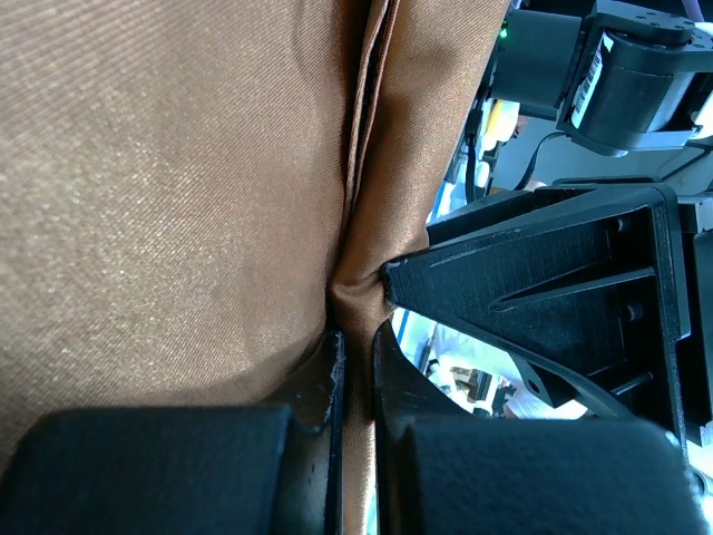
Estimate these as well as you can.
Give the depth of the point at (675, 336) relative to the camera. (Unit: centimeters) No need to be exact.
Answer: 14 centimeters
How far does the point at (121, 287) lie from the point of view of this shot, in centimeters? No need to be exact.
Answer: 7 centimeters
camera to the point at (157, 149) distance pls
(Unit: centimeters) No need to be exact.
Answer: 7 centimeters
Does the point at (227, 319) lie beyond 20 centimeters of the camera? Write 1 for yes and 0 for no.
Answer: 0
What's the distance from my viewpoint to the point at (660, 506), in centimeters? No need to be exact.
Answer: 3 centimeters
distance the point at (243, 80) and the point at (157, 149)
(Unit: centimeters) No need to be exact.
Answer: 2 centimeters
